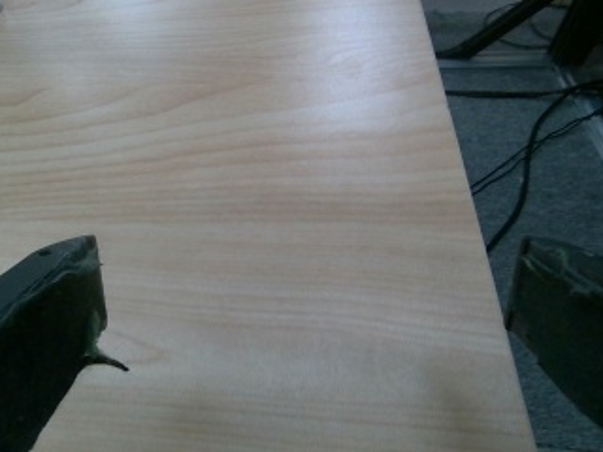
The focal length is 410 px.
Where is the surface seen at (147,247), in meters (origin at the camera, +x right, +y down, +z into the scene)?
(-0.055, 0.008, 0.142)

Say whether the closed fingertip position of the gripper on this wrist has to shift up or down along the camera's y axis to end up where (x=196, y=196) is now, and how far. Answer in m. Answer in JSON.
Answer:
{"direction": "up", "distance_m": 0.020}

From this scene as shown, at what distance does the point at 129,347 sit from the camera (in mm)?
120

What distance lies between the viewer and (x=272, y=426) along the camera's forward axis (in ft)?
0.354

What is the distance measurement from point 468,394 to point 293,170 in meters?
0.096

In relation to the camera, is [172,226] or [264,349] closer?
[264,349]

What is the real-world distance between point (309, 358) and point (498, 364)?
52 mm

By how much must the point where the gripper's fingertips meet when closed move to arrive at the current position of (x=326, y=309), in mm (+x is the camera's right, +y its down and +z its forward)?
(8, 17, 15)

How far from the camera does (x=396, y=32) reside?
0.714 feet

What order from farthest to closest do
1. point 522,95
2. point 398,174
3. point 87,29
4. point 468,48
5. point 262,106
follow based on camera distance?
point 468,48 > point 522,95 > point 87,29 > point 262,106 > point 398,174

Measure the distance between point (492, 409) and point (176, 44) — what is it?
219mm

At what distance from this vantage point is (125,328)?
0.407 feet

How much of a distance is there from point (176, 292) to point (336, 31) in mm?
167

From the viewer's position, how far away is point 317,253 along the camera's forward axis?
5.48 inches

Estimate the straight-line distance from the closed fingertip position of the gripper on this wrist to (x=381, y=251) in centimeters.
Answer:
3.8

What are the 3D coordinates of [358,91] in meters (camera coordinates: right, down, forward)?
(0.026, -0.062, 0.190)

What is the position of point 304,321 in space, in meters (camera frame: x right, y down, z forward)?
(0.001, 0.029, 0.125)

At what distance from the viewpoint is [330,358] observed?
11.8cm

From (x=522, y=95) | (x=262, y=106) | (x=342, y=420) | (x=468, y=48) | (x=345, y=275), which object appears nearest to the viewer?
(x=342, y=420)

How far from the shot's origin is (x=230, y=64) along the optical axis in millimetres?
206

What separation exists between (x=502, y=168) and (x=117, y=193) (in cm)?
104.4

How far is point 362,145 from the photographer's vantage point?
169 mm

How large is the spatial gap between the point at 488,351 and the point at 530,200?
977 mm

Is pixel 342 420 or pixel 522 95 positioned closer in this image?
pixel 342 420

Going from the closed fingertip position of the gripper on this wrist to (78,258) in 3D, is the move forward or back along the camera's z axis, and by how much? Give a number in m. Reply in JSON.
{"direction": "back", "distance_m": 0.037}

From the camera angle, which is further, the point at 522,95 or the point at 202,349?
the point at 522,95

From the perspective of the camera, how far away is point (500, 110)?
116.0cm
